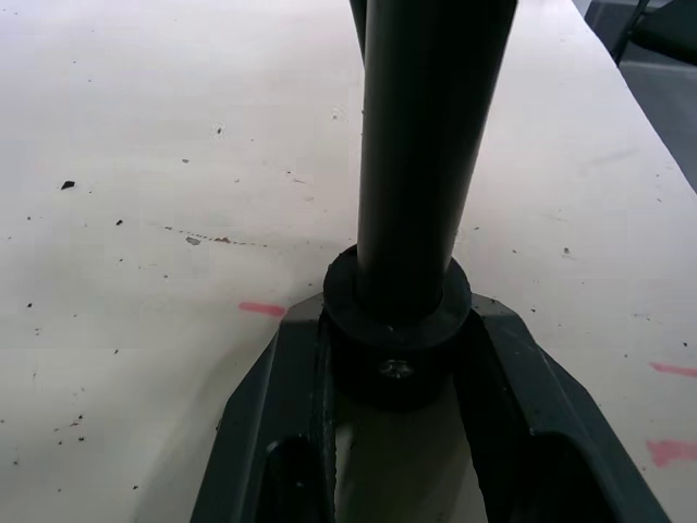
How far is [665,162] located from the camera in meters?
0.161

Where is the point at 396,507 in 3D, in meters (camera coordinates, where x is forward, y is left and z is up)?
(0.078, -0.008, -0.045)

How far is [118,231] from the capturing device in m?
0.122

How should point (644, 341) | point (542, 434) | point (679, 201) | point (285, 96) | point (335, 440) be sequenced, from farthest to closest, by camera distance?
point (285, 96), point (679, 201), point (644, 341), point (335, 440), point (542, 434)

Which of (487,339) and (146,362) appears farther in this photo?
(146,362)

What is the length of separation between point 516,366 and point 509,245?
2.62 inches

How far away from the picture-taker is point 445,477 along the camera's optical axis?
8.1 centimetres

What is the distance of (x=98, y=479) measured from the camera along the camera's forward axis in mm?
79

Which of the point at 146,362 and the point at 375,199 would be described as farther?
the point at 146,362

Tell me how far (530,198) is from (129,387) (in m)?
0.128

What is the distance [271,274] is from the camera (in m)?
0.114

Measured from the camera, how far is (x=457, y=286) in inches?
3.20

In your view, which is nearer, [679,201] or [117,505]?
[117,505]

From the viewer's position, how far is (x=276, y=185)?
13.8 cm

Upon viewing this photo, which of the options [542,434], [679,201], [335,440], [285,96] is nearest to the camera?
[542,434]

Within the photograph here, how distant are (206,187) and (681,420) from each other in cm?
13.8

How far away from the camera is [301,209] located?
0.131 m

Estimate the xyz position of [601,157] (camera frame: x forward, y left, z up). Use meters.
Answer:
(0.162, -0.096, 0.040)

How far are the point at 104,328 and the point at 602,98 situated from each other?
0.218 meters

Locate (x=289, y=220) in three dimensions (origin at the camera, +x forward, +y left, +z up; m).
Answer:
(0.128, 0.018, 0.012)

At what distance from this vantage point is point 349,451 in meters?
0.084

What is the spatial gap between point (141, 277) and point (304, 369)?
0.219 ft

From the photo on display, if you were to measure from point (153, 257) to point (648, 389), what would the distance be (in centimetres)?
12.6
